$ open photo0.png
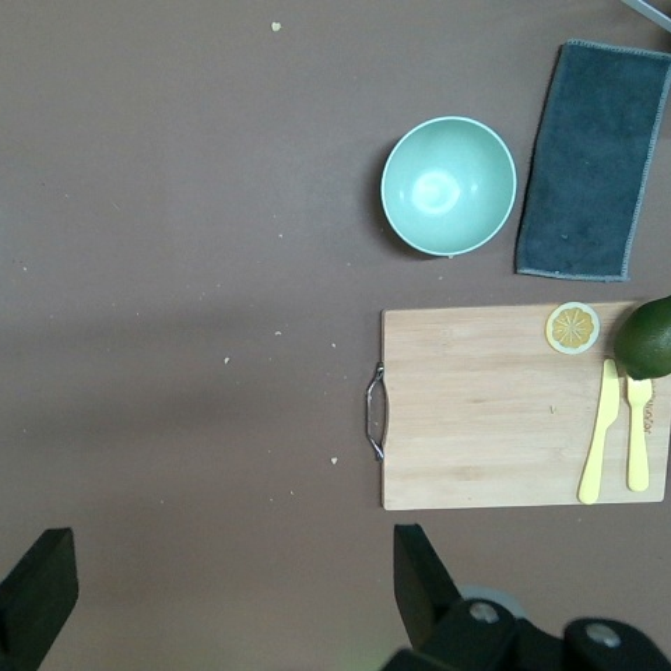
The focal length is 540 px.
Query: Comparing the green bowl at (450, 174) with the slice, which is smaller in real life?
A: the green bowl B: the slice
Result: B
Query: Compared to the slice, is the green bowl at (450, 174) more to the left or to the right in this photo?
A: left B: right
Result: A
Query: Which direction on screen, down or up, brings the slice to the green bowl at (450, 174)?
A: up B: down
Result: A
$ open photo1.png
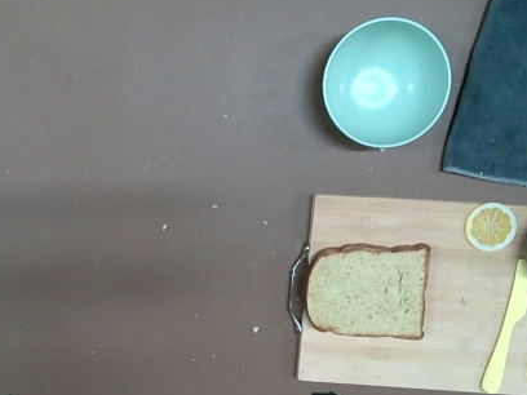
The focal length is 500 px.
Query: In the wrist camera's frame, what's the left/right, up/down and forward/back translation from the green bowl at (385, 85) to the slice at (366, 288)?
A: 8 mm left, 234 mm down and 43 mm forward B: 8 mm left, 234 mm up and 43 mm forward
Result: A
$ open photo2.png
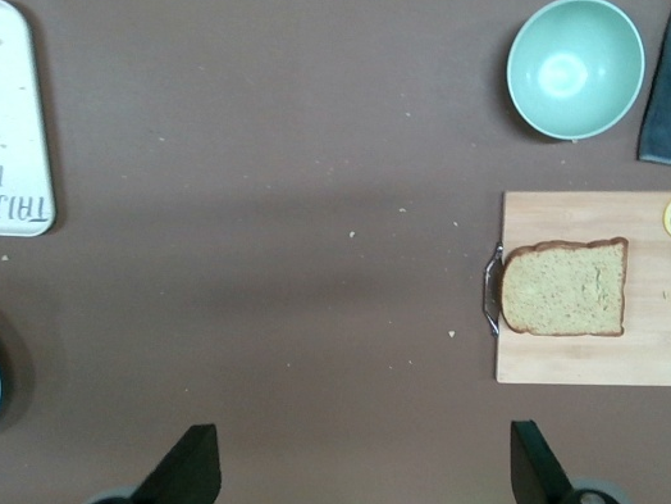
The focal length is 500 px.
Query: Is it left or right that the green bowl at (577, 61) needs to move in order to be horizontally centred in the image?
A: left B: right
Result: A
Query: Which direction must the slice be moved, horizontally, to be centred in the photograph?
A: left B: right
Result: A
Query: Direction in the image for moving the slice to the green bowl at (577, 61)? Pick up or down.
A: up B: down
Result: A
